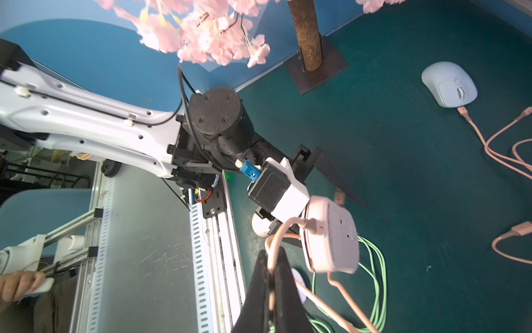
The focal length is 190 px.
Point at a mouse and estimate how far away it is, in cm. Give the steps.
Position in the image: (446, 79)
Edge pixels: (434, 63), (464, 105)
Span in the image = sqrt((464 - 434)**2 + (105 - 63)**2) = 52 px
Physical span ~ 10.0 cm
Depth = focal length * physical span / span in the image = 190 * 10.0 / 52 = 36.5 cm
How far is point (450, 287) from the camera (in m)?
0.298
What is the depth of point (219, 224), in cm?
49.2
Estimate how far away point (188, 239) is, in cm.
51.2
